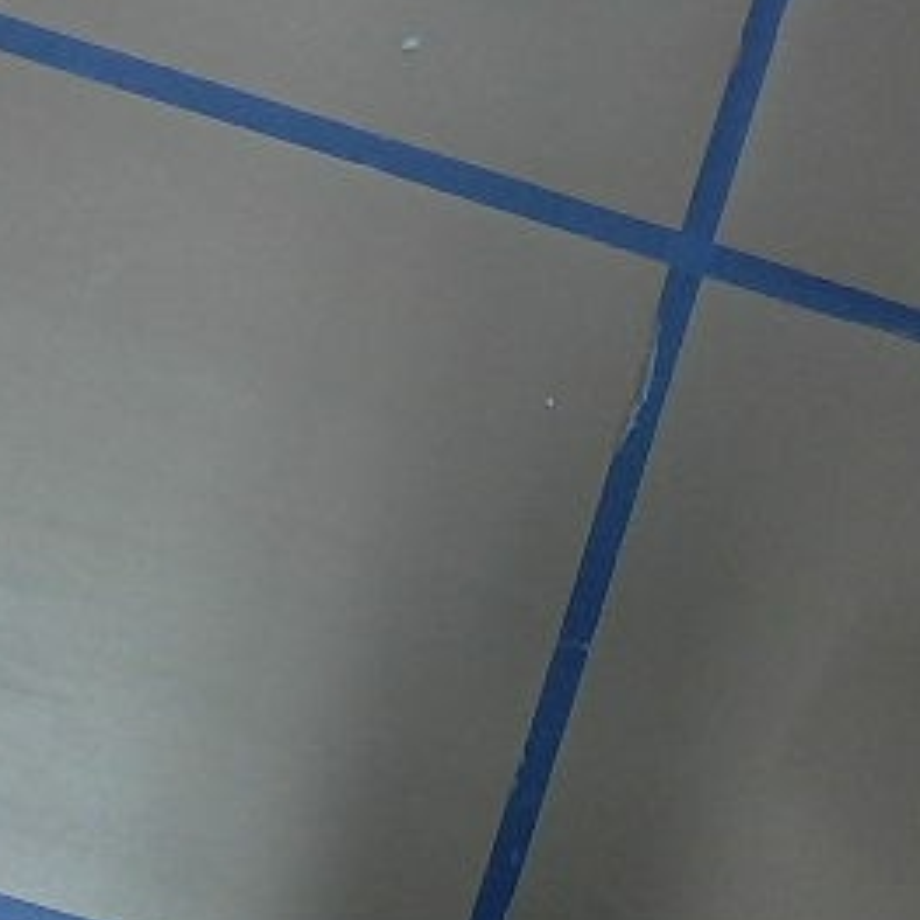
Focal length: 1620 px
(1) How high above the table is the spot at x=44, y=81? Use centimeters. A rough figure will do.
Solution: Around 0 centimetres
